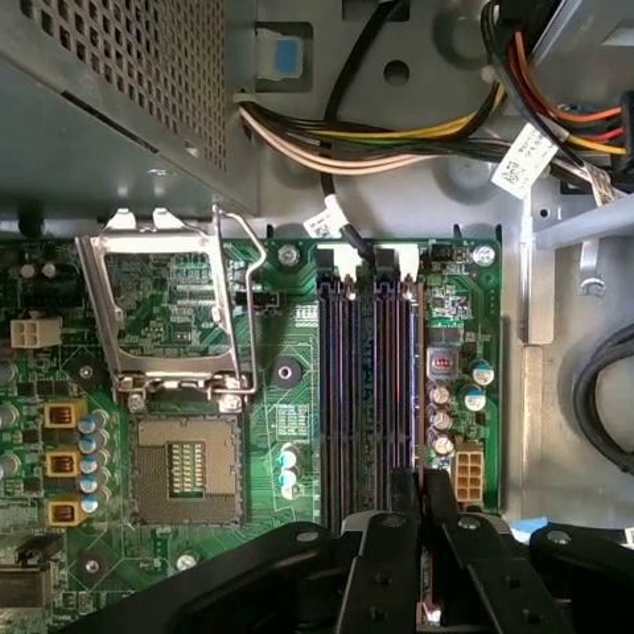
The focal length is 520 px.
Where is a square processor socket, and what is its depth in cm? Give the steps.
Position in the image: (188, 478)
Opposite edges: (135, 470), (239, 470)
Size in the image = 239 − 135 = 104 px
Actual size ≈ 3.9 cm
Distance = focal length × actual size / size in the image = 520 × 3.9 / 104 = 19.5 cm
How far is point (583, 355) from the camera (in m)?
0.210
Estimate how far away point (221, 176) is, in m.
0.154
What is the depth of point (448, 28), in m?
0.199
